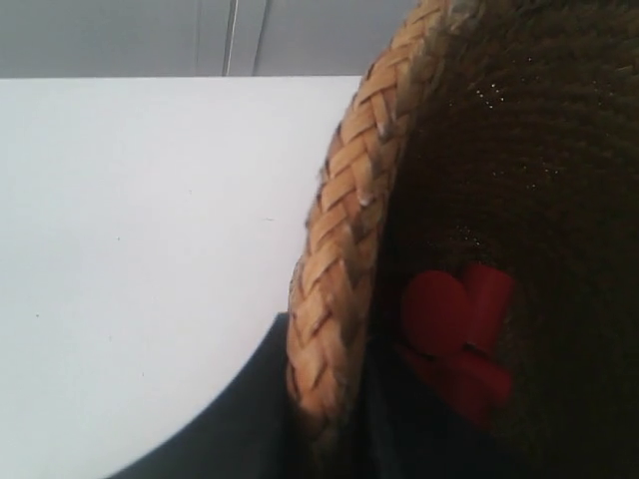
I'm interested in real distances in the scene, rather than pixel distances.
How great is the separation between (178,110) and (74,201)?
0.388 feet

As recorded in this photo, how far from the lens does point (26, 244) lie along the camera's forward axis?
346 mm

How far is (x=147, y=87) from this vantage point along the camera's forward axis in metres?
0.435

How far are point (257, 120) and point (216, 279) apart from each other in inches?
6.22

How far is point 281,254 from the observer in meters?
0.390

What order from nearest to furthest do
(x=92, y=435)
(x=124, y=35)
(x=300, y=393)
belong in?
(x=300, y=393) < (x=92, y=435) < (x=124, y=35)

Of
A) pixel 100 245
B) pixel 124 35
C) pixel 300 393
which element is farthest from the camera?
pixel 124 35

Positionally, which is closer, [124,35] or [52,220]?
[52,220]

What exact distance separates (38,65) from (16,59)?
1.6cm

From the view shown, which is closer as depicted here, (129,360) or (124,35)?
(129,360)

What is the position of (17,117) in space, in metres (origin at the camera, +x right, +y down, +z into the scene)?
(-0.236, -0.079, 0.391)

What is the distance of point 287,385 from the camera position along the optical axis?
0.074 m

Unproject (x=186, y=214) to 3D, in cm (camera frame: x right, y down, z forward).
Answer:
(-10.3, -0.3, 38.6)

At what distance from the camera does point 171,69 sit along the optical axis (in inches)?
17.83

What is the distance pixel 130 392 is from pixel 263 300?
0.350ft

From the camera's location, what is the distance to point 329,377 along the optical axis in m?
0.071

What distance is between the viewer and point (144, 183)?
39.0 cm

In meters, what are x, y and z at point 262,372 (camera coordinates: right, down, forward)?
(-0.009, 0.024, 0.076)

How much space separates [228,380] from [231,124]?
21.9cm

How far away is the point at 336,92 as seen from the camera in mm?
487

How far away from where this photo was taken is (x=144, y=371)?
12.91 inches

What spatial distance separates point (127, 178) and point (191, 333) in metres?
0.135

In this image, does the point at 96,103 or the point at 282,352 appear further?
the point at 96,103
